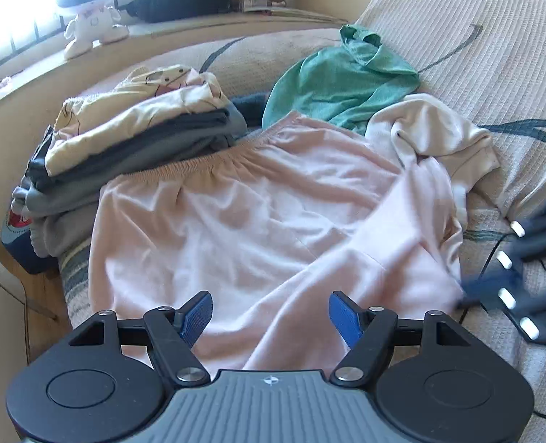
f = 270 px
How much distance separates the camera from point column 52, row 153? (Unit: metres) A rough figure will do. About 0.22 metres
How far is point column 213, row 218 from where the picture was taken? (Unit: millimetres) About 253 millimetres
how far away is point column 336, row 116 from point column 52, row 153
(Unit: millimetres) About 375 millimetres
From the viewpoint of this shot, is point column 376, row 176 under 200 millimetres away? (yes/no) No
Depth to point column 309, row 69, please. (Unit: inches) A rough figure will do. About 16 inches
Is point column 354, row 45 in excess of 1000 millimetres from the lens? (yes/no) No
